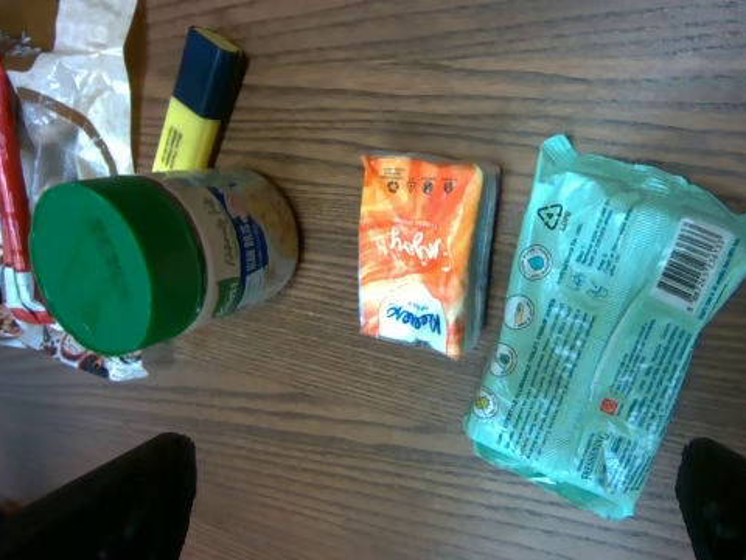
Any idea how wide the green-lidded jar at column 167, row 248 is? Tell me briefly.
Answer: About 0.06 metres.
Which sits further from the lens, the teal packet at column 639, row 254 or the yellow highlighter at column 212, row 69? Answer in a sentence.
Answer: It's the yellow highlighter.
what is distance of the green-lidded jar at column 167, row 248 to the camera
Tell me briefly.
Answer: Looks like 0.18 metres.
